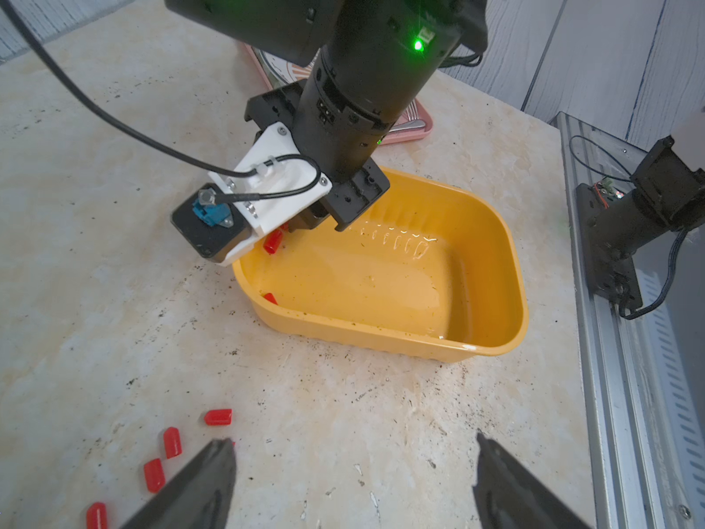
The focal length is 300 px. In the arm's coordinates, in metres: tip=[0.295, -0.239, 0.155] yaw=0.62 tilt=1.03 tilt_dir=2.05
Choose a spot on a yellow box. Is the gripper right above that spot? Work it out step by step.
Yellow box: pixel (411, 285)
Going straight down, the gripper lands at: (302, 459)
Offset right in the image ~ 0.103 m
Offset up in the image ~ 0.145 m
Image right, in the arm's axes = (cos(yaw), sin(yaw)) = (cos(0.62), sin(0.62)) = (0.814, 0.581)
Image up, in the arm's axes = (-sin(yaw), cos(yaw)) = (-0.581, 0.814)
Move = offset right * image right + offset up * image up = 0.103 * (0.814, 0.581) + 0.145 * (-0.581, 0.814) = (0.000, 0.178) m
New position = tip + move = (0.295, -0.239) + (0.000, 0.178) = (0.295, -0.061) m
Distance to move = sqrt(0.000**2 + 0.178**2) = 0.178 m
Lined up (within 0.02 m)? 0.178 >= 0.02, so no
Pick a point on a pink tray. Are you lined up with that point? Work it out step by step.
Pink tray: pixel (414, 135)
Going straight down, the gripper lands at: (302, 459)
Offset right in the image ~ 0.136 m
Offset up in the image ~ 0.377 m
Image right, in the arm's axes = (cos(yaw), sin(yaw)) = (cos(0.62), sin(0.62)) = (0.814, 0.581)
Image up, in the arm's axes = (-sin(yaw), cos(yaw)) = (-0.581, 0.814)
Move = offset right * image right + offset up * image up = 0.136 * (0.814, 0.581) + 0.377 * (-0.581, 0.814) = (-0.108, 0.386) m
New position = tip + move = (0.295, -0.239) + (-0.108, 0.386) = (0.187, 0.147) m
Distance to move = sqrt((-0.108)**2 + 0.386**2) = 0.401 m
Lined up (within 0.02 m)? 0.401 >= 0.02, so no
